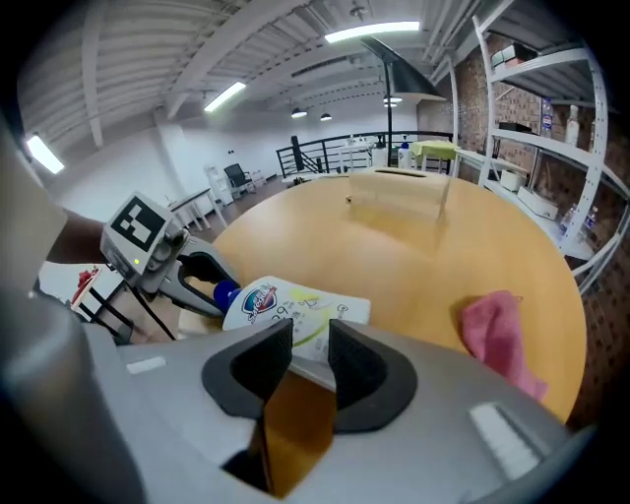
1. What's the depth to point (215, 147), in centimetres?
317.0 cm
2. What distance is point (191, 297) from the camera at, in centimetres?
15.2 cm
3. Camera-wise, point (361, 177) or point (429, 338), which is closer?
Point (429, 338)
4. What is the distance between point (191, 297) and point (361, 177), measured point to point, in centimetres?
40.8 cm
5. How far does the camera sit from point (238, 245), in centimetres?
33.8 cm
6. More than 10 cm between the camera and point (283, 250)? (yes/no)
Yes
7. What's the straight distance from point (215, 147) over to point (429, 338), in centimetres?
499.4 cm
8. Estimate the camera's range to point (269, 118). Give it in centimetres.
415.3 cm
